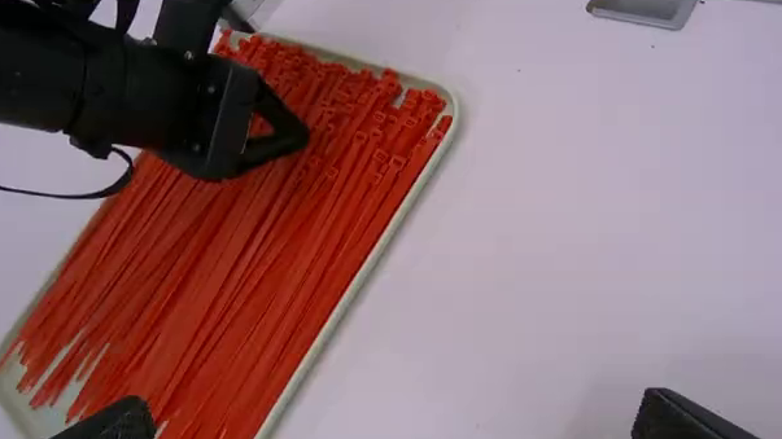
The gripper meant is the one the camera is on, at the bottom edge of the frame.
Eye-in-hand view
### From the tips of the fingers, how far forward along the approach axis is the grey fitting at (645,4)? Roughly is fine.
31 cm

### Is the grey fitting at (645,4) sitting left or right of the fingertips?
right

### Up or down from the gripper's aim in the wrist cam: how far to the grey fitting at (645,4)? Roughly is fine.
up: 6 cm

